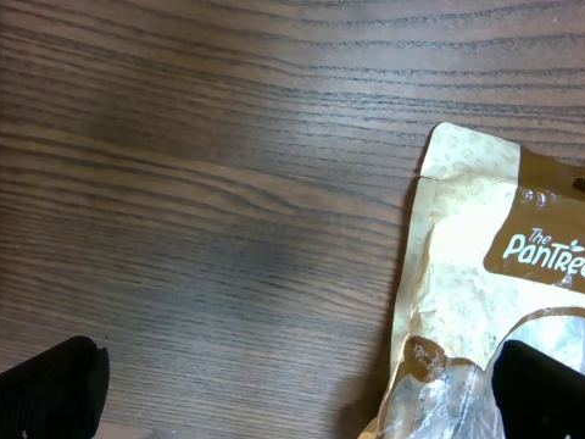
Relative to the camera, the point at 182,148 sits at a depth of 18.5 centimetres.
The picture puts the point at 49,245 at a depth of 19.5 centimetres.
The z-distance from the camera to the point at 384,61 is 17.9 centimetres.
Between the point at 369,288 and the point at 263,59, the one more in the foreground is the point at 263,59.
From the lens, the point at 133,122 is about 18.0 centimetres away.
Seen from the camera, the point at 503,43 lies at a depth of 17.9 centimetres.
The point at 384,61 and the point at 182,148 are 10.1 centimetres apart.
